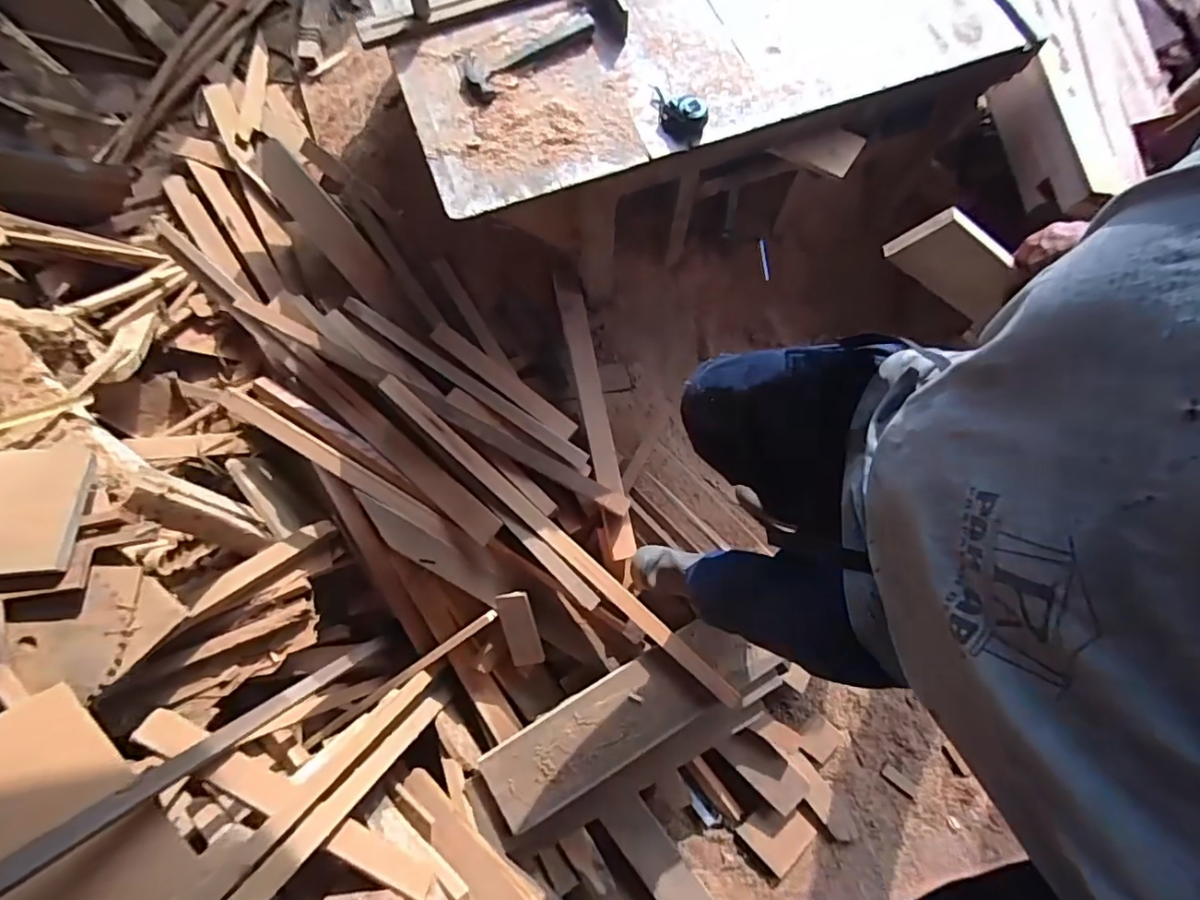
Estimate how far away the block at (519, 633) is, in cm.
131.1
